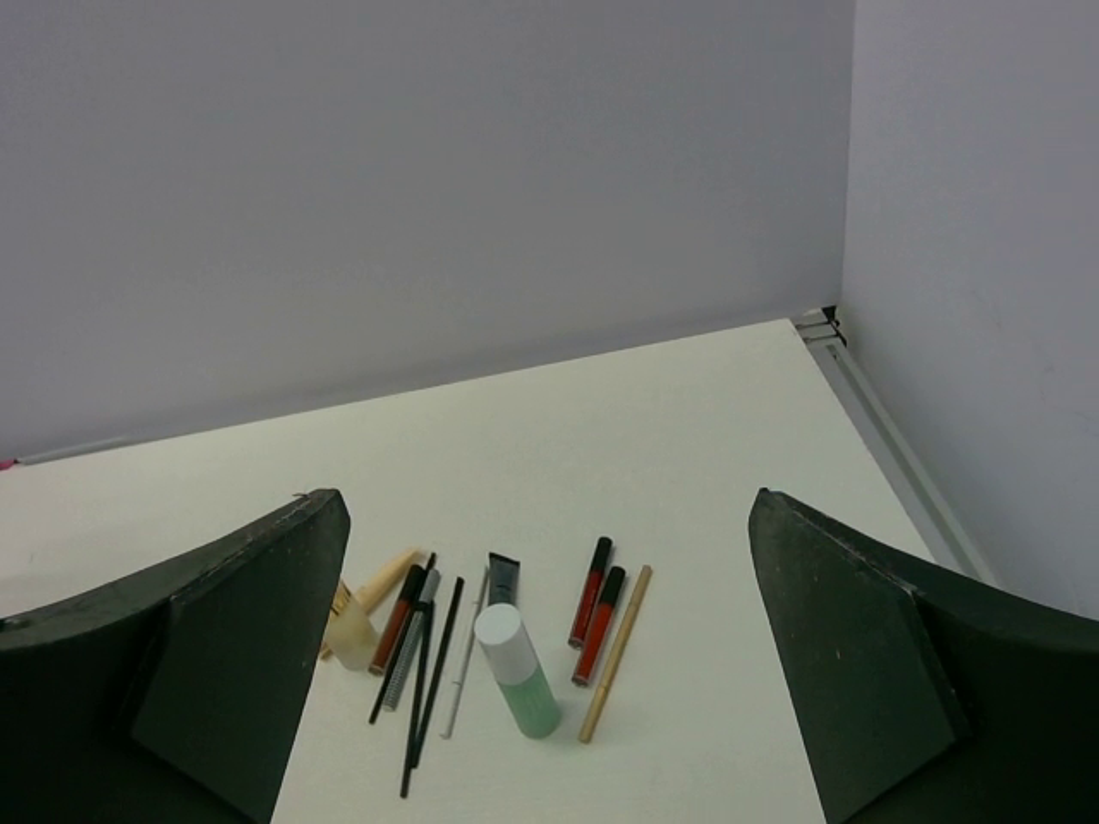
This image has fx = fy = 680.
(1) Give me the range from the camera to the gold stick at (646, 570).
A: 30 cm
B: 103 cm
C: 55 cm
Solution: C: 55 cm
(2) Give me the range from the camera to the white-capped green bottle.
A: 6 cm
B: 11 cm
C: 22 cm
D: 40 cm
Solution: D: 40 cm
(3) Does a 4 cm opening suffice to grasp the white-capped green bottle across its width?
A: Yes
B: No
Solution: A: Yes
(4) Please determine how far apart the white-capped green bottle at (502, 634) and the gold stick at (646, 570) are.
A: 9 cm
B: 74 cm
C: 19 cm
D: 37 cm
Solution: C: 19 cm
